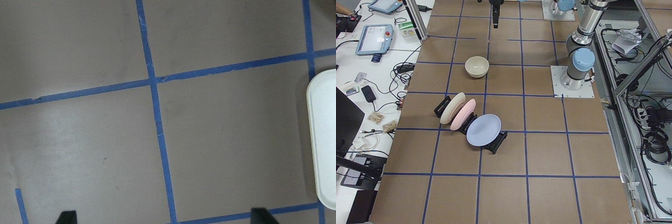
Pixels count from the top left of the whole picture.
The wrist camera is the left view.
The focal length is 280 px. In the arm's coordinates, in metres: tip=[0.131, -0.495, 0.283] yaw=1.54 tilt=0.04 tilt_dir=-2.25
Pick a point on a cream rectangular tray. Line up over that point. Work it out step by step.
Cream rectangular tray: pixel (324, 144)
Spot straight below the gripper: (155, 134)
Error right in the image ≈ 0.260 m
Error up in the image ≈ -0.017 m
Image right, in the arm's axes = (cos(yaw), sin(yaw)) = (cos(1.54), sin(1.54)) = (0.031, 1.000)
Image up, in the arm's axes = (-sin(yaw), cos(yaw)) = (-1.000, 0.031)
Move = error right × image right + error up × image up = 0.260 × (0.031, 1.000) + (-0.017) × (-1.000, 0.031) = (0.025, 0.259) m
New position = tip + move = (0.131, -0.495) + (0.025, 0.259) = (0.156, -0.236) m
Distance to move = √(0.025² + 0.259²) = 0.260 m
Lined up to begin with (within 0.02 m)? 0.260 ≥ 0.02, so no
